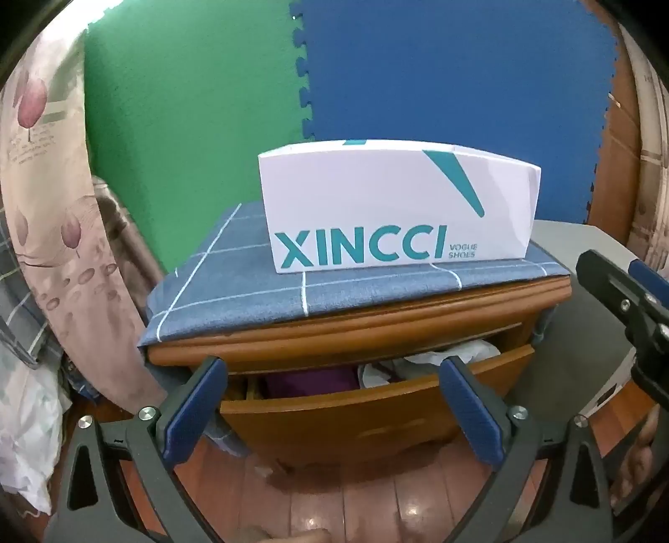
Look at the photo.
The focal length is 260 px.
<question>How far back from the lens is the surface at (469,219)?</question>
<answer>Approximately 0.225 m.</answer>
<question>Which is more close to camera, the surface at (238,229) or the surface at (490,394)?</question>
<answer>The surface at (490,394).</answer>
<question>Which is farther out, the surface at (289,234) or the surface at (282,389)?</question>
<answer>The surface at (282,389).</answer>
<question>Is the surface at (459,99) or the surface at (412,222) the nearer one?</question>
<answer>The surface at (412,222).</answer>
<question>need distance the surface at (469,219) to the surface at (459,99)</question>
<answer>Approximately 0.459 m.</answer>
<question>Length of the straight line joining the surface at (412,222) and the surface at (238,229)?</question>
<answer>Approximately 0.269 m.</answer>
